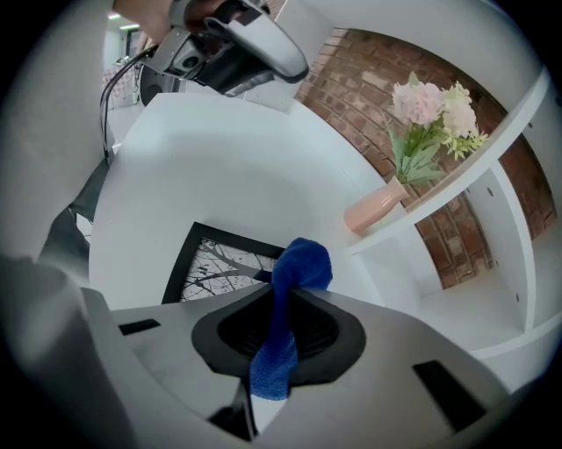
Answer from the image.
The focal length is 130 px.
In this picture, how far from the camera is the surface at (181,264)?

10.9 cm.

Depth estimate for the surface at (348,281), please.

19.1 cm.

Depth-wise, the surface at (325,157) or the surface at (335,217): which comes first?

The surface at (335,217).

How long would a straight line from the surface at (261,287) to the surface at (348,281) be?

16.0 cm.

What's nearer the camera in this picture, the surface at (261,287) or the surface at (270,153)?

The surface at (261,287).

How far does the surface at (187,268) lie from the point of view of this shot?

11.0 cm.

